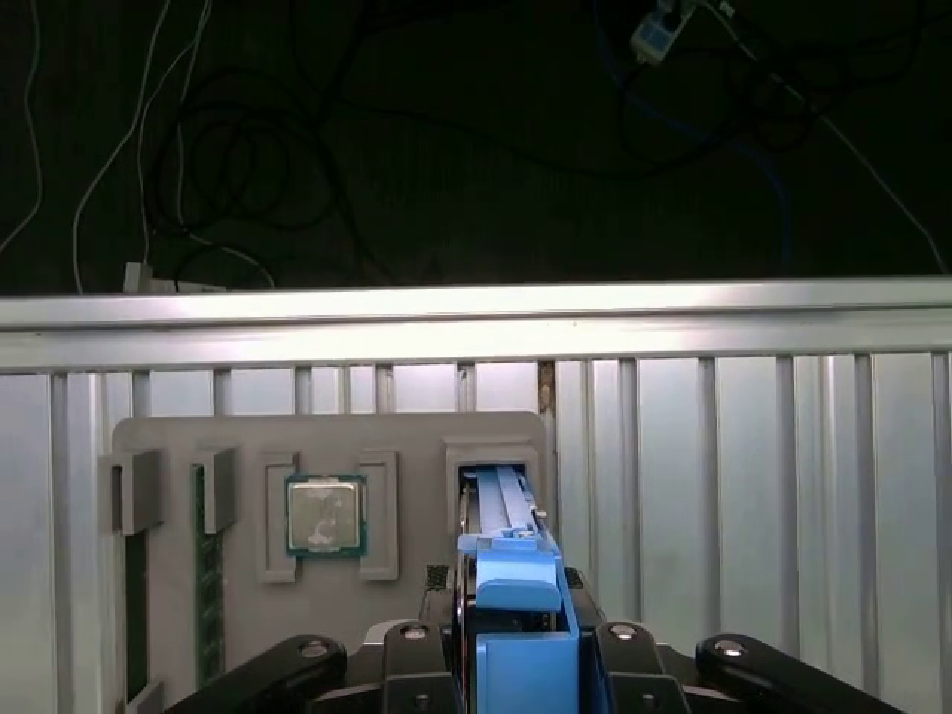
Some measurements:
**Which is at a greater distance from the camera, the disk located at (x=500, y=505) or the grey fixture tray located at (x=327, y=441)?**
It's the grey fixture tray.

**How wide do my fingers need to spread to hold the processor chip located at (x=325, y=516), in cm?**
Best guess: 3.6 centimetres.

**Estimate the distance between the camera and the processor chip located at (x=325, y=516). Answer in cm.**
Roughly 26.7 centimetres.

